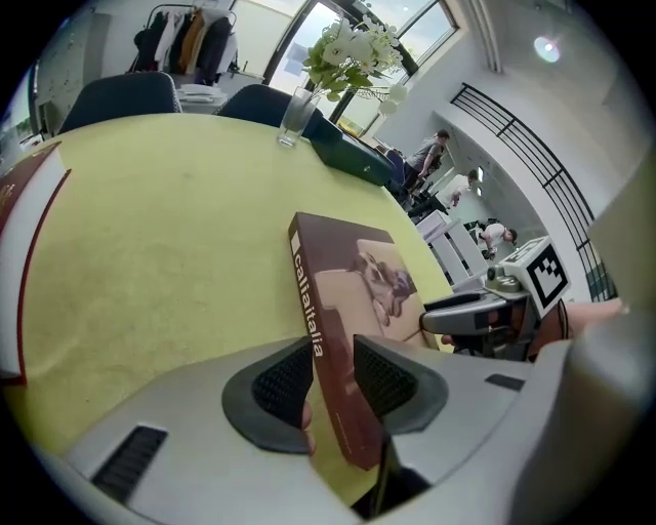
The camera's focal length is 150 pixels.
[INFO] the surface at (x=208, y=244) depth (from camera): 12.4 centimeters
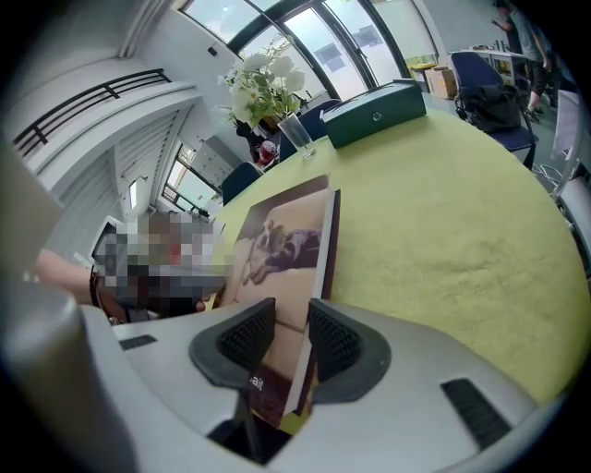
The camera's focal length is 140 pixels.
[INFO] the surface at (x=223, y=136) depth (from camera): 259.4 centimeters
